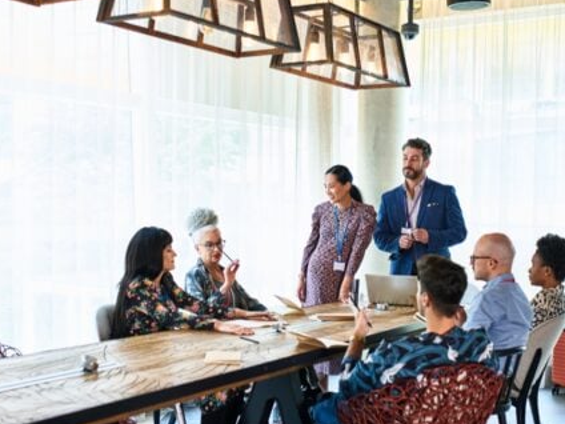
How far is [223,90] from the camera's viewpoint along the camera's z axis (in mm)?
6119

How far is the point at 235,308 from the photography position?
14.8 ft

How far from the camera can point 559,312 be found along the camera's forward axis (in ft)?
14.7

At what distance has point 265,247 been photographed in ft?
21.7

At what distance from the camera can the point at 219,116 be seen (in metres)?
6.07

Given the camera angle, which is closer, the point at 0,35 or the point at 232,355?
the point at 232,355

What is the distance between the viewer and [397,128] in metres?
7.32

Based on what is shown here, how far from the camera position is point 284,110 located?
22.4ft

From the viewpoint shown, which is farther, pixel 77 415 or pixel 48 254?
pixel 48 254

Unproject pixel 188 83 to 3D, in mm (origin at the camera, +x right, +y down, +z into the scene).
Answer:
(-625, -855, 5781)

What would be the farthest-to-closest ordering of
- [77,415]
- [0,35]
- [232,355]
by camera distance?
[0,35], [232,355], [77,415]

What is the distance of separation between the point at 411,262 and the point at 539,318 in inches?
47.7

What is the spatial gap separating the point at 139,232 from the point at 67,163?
118 centimetres

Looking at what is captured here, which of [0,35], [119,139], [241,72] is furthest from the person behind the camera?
[241,72]

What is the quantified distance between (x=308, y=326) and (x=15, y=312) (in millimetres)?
1585

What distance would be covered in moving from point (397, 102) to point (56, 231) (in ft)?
11.5

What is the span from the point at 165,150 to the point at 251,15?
2129mm

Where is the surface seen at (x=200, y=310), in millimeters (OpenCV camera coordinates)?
(-390, 466, 4159)

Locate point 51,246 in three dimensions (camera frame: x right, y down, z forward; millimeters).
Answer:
(-1258, 185, 4741)

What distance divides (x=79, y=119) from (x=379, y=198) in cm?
316

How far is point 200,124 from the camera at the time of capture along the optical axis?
19.3ft

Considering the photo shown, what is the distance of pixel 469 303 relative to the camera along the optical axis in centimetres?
438

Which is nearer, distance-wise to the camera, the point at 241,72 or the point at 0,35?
the point at 0,35
